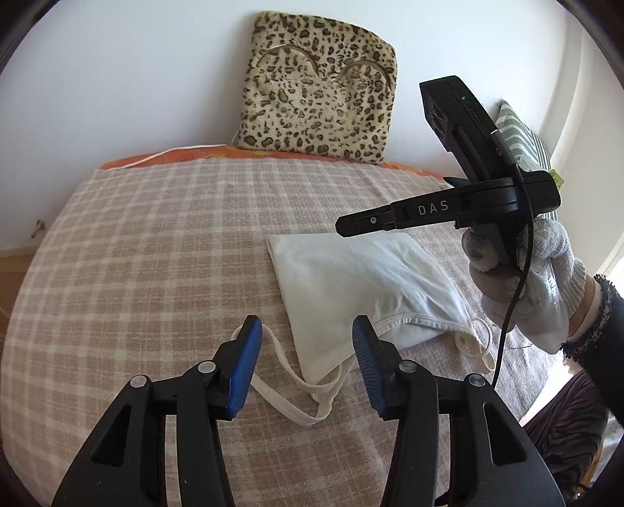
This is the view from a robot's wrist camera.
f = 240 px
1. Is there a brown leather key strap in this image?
No.
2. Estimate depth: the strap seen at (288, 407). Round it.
17 cm.
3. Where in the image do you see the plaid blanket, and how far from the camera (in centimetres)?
(148, 250), 25 cm
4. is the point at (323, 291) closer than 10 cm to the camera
No.
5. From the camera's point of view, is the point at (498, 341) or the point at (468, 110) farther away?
The point at (498, 341).
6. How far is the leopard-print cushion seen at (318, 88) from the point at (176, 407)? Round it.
59 cm.
